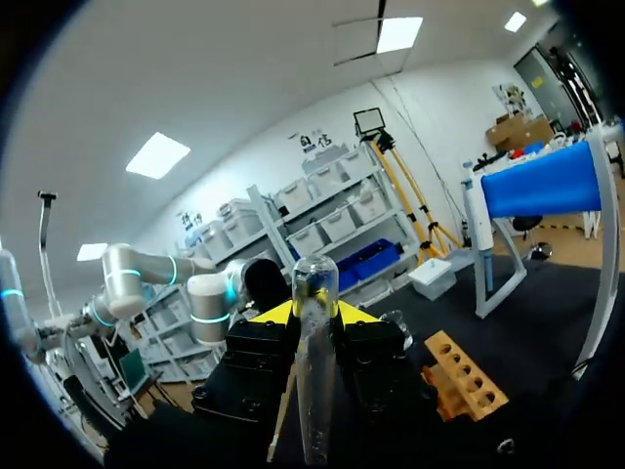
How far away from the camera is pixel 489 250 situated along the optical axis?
0.803ft

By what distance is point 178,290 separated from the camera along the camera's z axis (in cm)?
248.2

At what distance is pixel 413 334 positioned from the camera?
15.93 inches

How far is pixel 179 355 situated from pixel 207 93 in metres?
3.285

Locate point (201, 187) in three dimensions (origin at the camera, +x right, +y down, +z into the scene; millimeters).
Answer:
(-1624, -582, 2553)

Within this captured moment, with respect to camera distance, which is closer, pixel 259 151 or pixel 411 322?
pixel 411 322

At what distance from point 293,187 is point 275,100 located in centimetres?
113.4

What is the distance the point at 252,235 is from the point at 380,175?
1.461m

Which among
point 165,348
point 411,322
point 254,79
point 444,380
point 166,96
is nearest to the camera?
point 444,380

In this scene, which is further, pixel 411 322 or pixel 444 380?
pixel 411 322

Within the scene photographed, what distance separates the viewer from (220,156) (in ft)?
8.134

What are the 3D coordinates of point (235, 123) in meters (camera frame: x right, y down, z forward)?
(-0.941, -1.218, 2.050)

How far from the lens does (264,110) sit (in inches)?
82.20

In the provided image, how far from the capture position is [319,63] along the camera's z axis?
1688 millimetres

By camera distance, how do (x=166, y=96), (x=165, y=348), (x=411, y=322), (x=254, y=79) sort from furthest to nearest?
(x=165, y=348)
(x=254, y=79)
(x=166, y=96)
(x=411, y=322)

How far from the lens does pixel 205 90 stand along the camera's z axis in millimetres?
1341

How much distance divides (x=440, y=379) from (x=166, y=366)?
395.4 cm

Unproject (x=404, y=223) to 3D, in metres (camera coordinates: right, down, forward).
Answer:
(0.987, -0.057, 2.167)

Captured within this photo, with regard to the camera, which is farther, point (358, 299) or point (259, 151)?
point (259, 151)

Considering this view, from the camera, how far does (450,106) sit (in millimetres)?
2180

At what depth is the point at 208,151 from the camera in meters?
2.239

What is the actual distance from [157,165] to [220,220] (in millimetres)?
1040

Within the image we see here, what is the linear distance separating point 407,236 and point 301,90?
2.100 meters
